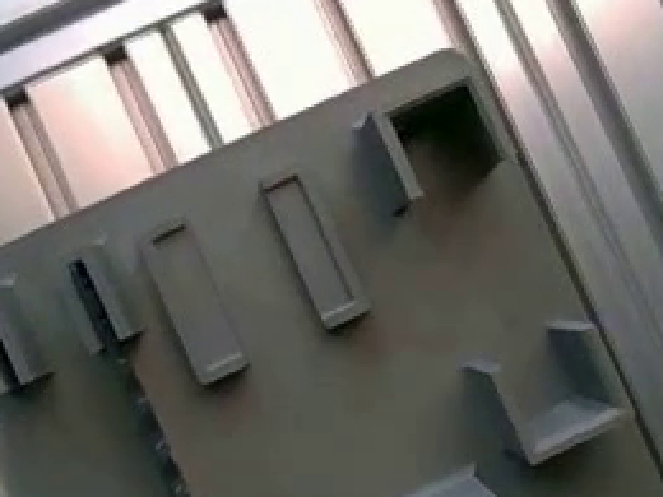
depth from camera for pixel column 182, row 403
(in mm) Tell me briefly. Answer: Around 359mm.
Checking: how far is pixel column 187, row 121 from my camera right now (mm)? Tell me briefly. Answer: Around 370mm.
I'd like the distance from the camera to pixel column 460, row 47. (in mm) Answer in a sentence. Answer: The camera is 378mm from pixel column 460, row 47.
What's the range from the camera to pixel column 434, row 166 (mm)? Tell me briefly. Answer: About 368mm from the camera.
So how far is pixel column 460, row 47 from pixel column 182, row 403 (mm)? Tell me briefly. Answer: Straight line: 166mm.
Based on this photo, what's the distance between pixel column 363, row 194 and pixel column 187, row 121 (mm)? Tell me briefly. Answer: Close to 70mm.
